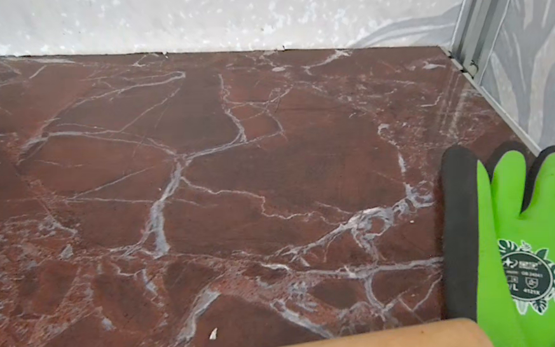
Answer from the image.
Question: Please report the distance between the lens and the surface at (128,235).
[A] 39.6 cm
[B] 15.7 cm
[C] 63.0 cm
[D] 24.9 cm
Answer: [D]

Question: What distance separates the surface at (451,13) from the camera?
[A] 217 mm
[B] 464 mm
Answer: [B]

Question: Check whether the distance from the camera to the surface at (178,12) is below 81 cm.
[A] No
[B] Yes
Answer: [B]

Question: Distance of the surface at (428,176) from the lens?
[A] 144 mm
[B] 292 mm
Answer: [B]

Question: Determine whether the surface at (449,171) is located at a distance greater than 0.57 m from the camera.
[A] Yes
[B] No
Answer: [B]

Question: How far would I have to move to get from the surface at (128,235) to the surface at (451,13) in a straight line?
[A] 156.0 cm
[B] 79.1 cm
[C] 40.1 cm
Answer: [C]

